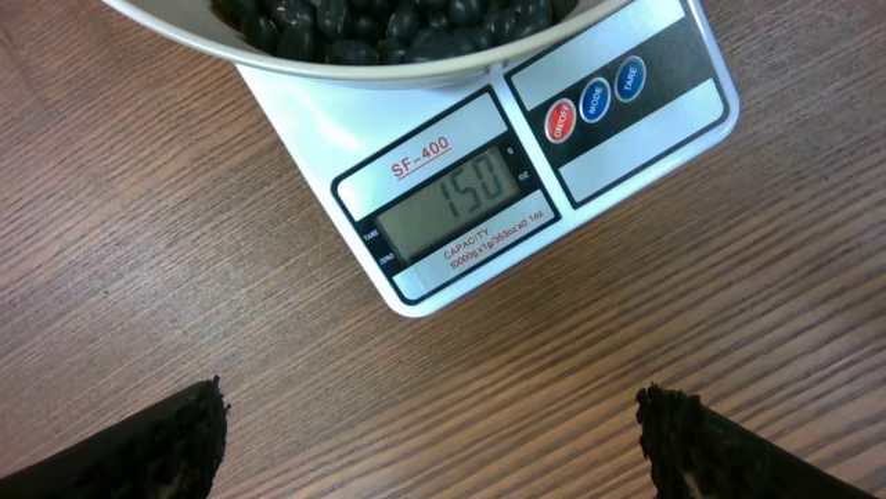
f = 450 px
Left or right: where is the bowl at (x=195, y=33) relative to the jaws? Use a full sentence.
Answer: Relative to the gripper, the bowl at (x=195, y=33) is on the left.
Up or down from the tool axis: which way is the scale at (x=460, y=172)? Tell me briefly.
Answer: Shift up.
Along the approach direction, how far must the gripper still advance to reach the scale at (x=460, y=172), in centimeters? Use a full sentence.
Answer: Along the tool axis, the scale at (x=460, y=172) sits beyond the tool tip by 8.8 centimeters.
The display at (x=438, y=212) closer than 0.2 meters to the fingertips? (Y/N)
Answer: Y
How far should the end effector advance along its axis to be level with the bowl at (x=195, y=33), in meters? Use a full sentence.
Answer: Only counting the approach direction, the bowl at (x=195, y=33) is forward of the fingertip plane by 0.016 meters.
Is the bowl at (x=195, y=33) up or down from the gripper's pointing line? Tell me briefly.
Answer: Shift up.
